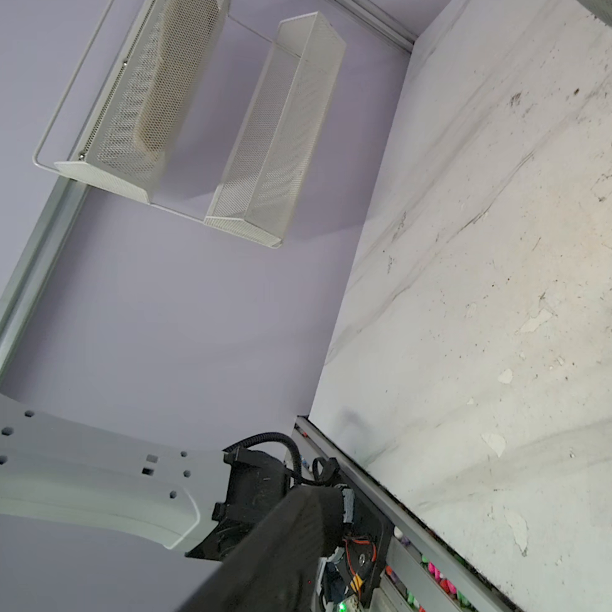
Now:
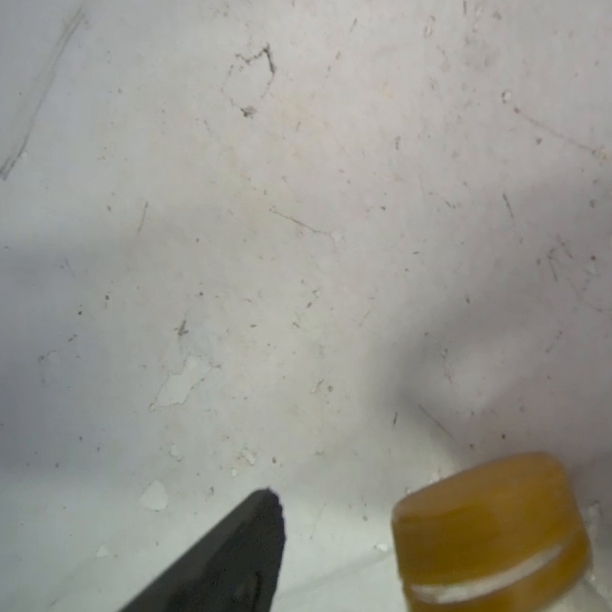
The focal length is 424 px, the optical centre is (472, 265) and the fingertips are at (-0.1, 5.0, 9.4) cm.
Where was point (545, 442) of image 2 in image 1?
out of view
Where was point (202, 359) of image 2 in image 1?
[548, 311]
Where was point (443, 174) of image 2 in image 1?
out of view
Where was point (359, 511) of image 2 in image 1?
out of view
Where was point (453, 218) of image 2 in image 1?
out of view
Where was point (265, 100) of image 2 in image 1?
[611, 194]
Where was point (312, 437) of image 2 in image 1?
[596, 354]
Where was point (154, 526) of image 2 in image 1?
[501, 391]
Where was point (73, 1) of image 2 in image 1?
[529, 148]
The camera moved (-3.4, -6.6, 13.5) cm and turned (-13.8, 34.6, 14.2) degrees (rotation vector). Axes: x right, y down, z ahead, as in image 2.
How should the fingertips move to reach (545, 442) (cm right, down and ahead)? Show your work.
In image 1: out of view, so can't triangulate
Depth ≈ 10.9 cm
Right of the camera ≈ 1.9 cm
Down from the camera ≈ 4.3 cm
Offset = (right, down, depth) - fingertips = (1.9, 4.3, 10.9) - (-0.1, 5.0, 9.4) = (2.0, -0.7, 1.5) cm
If I closed now, would that point be between the fingertips? no
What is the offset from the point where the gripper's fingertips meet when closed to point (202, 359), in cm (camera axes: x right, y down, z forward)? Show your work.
In image 1: (548, 311)
Lens distortion: small
With the camera's turn undone = (548, 311) rotated by (13.8, -34.6, -14.2) degrees = (277, 219)
Disparity in y = 219 - 359 = -140 px
Pixels from centre = 219 - 265 = -46 px
Depth = (focal length * move down - pixels from centre * move ahead) / disparity = (424 * (-6.6) - (-46) * 13.5) / (-140) = (-2798.4 - (-621)) / (-140) = -2177.4 / (-140) = 15.6 cm
Right of the camera ≈ -10.0 cm
Down from the camera ≈ 3.2 cm
Offset = (right, down, depth) - fingertips = (-10.0, 3.2, 15.6) - (-0.1, 5.0, 9.4) = (-9.9, -1.8, 6.2) cm
If I closed now, would that point be between the fingertips? no
